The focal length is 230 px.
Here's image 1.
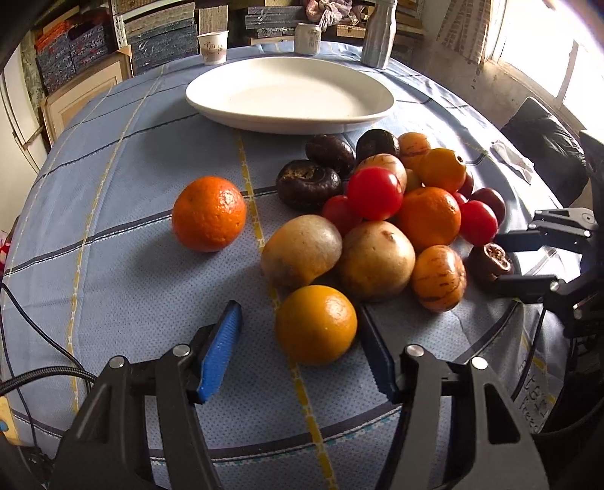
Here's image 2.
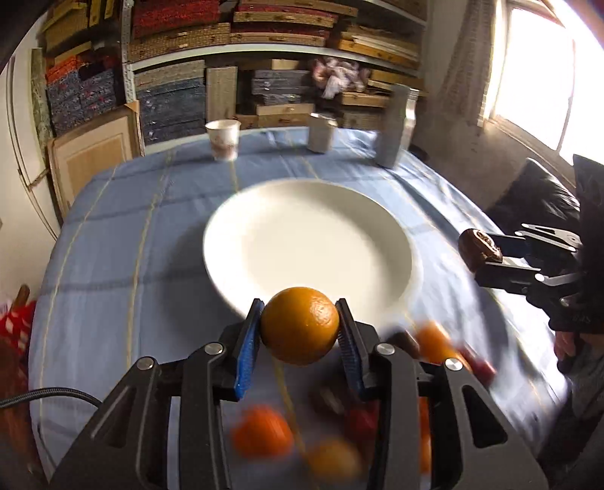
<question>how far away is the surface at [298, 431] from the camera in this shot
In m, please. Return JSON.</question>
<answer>{"value_m": 0.154}</answer>
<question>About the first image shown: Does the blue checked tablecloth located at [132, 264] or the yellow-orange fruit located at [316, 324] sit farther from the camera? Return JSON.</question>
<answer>{"value": "blue checked tablecloth"}</answer>
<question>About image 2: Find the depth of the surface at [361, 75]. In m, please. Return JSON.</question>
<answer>{"value_m": 1.104}</answer>
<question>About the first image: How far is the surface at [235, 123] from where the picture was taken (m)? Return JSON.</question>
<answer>{"value_m": 0.179}</answer>
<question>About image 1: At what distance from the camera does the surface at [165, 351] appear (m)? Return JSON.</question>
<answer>{"value_m": 0.106}</answer>
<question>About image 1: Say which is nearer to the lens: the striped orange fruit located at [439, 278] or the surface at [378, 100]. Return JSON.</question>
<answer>{"value": "striped orange fruit located at [439, 278]"}</answer>
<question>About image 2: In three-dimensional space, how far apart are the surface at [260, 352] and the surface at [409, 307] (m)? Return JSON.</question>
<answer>{"value_m": 0.180}</answer>
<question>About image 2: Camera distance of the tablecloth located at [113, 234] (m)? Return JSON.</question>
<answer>{"value_m": 0.290}</answer>
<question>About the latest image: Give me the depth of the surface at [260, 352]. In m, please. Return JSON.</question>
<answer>{"value_m": 0.206}</answer>
